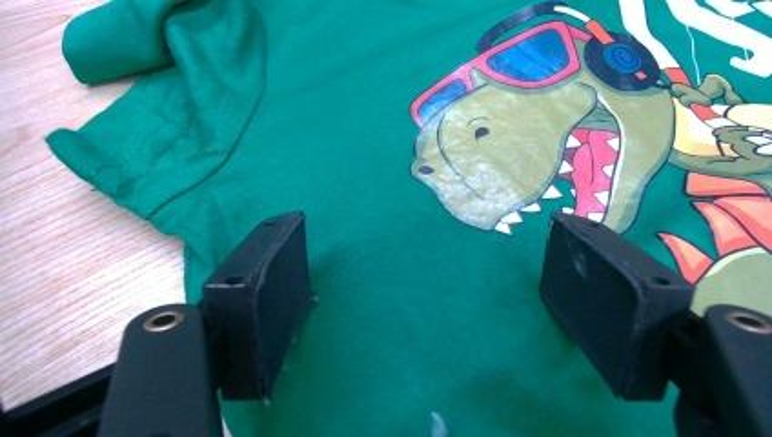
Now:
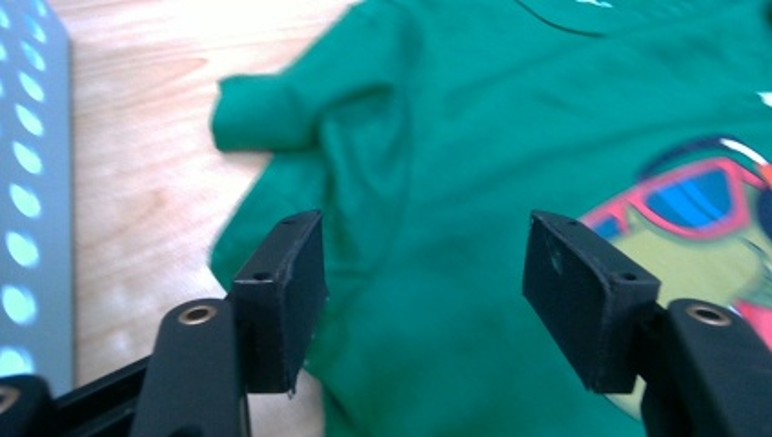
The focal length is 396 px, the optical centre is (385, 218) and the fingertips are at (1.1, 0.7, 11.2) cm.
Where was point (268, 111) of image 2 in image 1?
[114, 28]
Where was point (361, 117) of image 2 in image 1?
[205, 20]
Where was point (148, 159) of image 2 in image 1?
[12, 103]
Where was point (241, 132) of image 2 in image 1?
[94, 55]
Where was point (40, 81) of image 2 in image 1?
out of view
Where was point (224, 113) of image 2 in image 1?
[73, 36]
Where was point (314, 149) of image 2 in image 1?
[171, 62]
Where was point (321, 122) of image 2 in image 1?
[166, 30]
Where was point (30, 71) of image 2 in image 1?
out of view
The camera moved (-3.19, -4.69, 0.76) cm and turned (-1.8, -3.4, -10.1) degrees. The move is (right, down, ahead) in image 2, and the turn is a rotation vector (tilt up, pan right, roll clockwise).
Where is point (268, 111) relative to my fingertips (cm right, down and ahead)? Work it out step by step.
In image 1: (114, 28)
Lens distortion: small
Corrected for the turn = (114, 28) rotated by (1.8, 3.4, 10.1) degrees = (180, -22)
Parallax in y = -22 - 111 = -133 px
Pixels from centre = -22 - 218 = -240 px
Depth = (focal length * move down - pixels from centre * move ahead) / parallax = (396 * (-4.69) - (-240) * 0.76) / (-133) = (-1857.24 - (-182.4)) / (-133) = -1674.84 / (-133) = 12.6 cm
Right of the camera = (x - centre x) * depth / focal length = (268 - 385) * 12.6 / 396 = -3.7 cm
Down from the camera = (y - centre y) * depth / focal length = (111 - 218) * 12.6 / 396 = -3.4 cm
From the fingertips = (right, down, depth) - fingertips = (-3.7, -3.4, 12.6) - (1.1, 0.7, 11.2) = (-4.8, -4.1, 1.4) cm
Between the fingers? no
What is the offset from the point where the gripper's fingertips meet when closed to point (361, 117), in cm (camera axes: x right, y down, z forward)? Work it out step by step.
In image 1: (205, 20)
Lens distortion: small
Corrected for the turn = (205, 20) rotated by (1.8, 3.4, 10.1) degrees = (268, -18)
Parallax in y = -18 - 117 = -135 px
Pixels from centre = -18 - 218 = -236 px
Depth = (focal length * move down - pixels from centre * move ahead) / parallax = (396 * (-4.69) - (-236) * 0.76) / (-135) = (-1857.24 - (-179.36)) / (-135) = -1677.88 / (-135) = 12.4 cm
Right of the camera = (x - centre x) * depth / focal length = (361 - 385) * 12.4 / 396 = -0.8 cm
Down from the camera = (y - centre y) * depth / focal length = (117 - 218) * 12.4 / 396 = -3.2 cm
From the fingertips = (right, down, depth) - fingertips = (-0.8, -3.2, 12.4) - (1.1, 0.7, 11.2) = (-1.9, -3.9, 1.2) cm
Between the fingers? no
